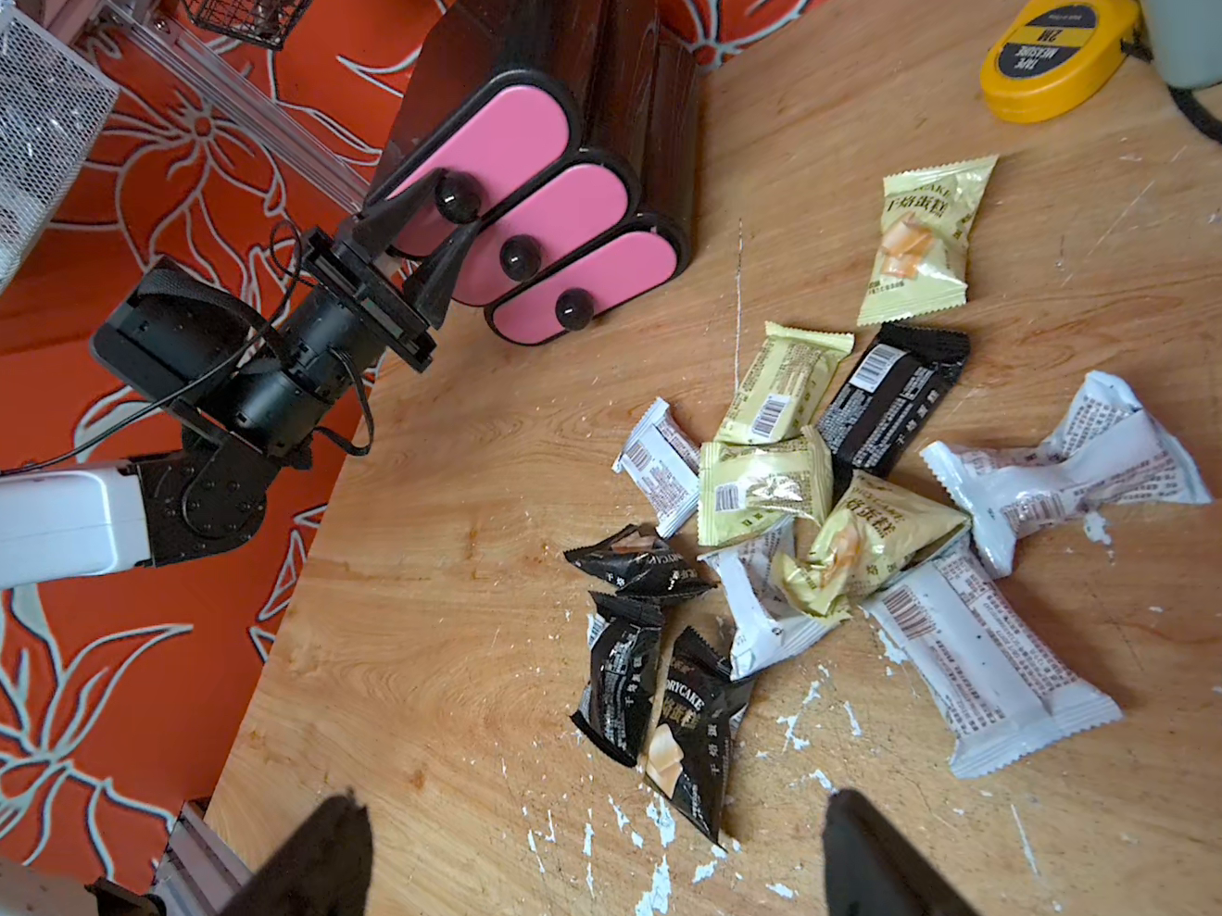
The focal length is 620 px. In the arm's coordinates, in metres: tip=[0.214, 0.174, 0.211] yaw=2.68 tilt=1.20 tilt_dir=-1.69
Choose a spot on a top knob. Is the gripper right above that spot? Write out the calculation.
Top knob: pixel (459, 197)
Where the gripper would land: (966, 892)
Gap right in the image ≈ -0.157 m
Gap up in the image ≈ 0.362 m
Image right, in the arm's axes = (cos(yaw), sin(yaw)) = (cos(2.68), sin(2.68)) = (-0.895, 0.445)
Image up, in the arm's axes = (-sin(yaw), cos(yaw)) = (-0.445, -0.895)
Move = gap right × image right + gap up × image up = -0.157 × (-0.895, 0.445) + 0.362 × (-0.445, -0.895) = (-0.021, -0.394) m
Target = tip + move = (0.214, 0.174) + (-0.021, -0.394) = (0.193, -0.220) m
Length of the move = √((-0.021)² + (-0.394)²) = 0.395 m
Lined up (within 0.02 m)? 0.395 ≥ 0.02, so no
